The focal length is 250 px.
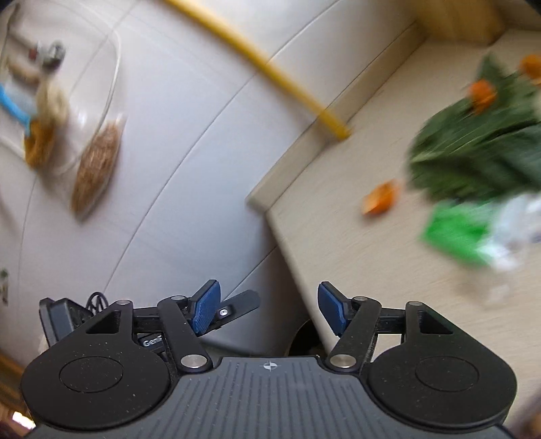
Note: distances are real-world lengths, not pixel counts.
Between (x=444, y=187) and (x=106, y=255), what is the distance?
0.56 meters

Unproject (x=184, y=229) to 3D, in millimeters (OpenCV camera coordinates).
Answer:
(-160, 1, 452)

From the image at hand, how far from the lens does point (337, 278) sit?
9.46 inches

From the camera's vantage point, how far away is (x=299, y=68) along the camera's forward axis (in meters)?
0.36

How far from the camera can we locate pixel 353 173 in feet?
1.01

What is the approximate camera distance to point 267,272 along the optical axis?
21.29 inches

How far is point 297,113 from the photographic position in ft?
1.29

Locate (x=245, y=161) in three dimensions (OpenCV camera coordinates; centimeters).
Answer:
(-4.3, -11.5, 41.7)

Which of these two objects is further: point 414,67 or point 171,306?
point 414,67

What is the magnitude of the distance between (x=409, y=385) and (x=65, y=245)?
0.58m

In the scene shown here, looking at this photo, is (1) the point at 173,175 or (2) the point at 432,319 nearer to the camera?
(2) the point at 432,319

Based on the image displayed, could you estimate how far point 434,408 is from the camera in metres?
0.04

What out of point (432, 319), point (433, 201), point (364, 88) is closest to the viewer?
point (432, 319)

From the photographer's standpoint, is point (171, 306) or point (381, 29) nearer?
point (171, 306)

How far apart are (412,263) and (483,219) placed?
0.07 meters

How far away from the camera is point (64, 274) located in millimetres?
428

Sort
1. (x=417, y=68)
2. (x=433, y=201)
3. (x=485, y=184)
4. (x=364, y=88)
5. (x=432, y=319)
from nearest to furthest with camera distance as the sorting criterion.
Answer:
(x=432, y=319) → (x=485, y=184) → (x=433, y=201) → (x=417, y=68) → (x=364, y=88)

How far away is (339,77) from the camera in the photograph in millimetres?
375

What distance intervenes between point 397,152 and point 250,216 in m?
0.28

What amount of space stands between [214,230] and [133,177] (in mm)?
179

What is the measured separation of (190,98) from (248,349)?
63.1 centimetres

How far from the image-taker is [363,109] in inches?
14.76

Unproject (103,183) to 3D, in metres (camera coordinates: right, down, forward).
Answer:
(-0.284, -0.078, 0.359)
